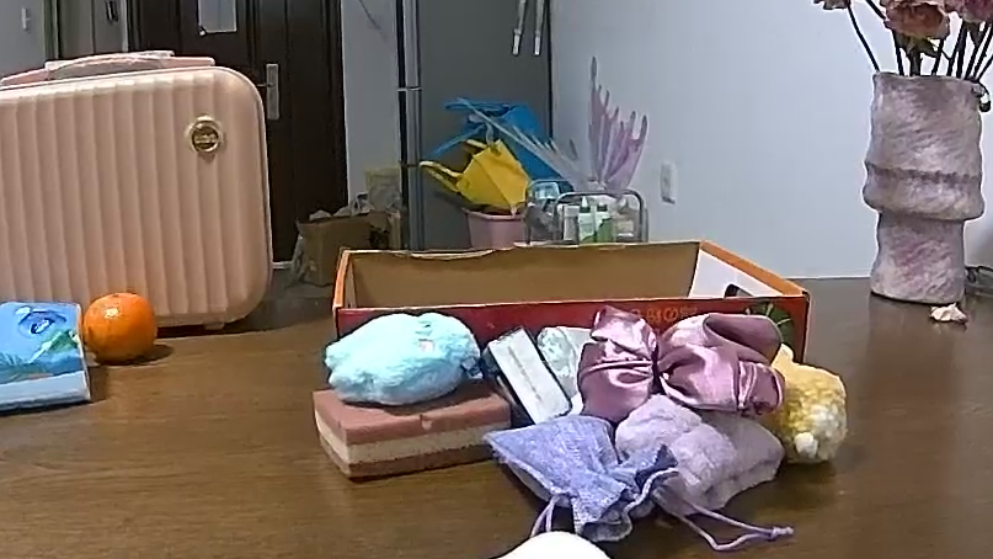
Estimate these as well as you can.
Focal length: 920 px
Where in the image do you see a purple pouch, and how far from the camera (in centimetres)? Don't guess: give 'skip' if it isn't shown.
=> (577, 473), 41.7 cm
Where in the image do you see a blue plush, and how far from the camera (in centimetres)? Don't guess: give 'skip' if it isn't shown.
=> (405, 356), 51.0 cm
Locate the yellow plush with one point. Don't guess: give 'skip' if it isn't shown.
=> (813, 409)
